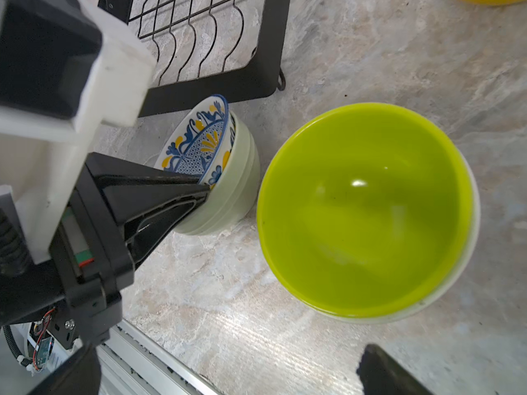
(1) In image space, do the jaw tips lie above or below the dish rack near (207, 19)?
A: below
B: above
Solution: A
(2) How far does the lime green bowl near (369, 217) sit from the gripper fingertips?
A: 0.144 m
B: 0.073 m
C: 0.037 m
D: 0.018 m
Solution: A
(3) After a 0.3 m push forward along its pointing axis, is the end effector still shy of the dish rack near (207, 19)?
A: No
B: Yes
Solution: B
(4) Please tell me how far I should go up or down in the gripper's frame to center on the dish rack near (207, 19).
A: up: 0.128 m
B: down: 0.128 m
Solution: A
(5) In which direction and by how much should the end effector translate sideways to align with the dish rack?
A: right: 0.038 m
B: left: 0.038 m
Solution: B
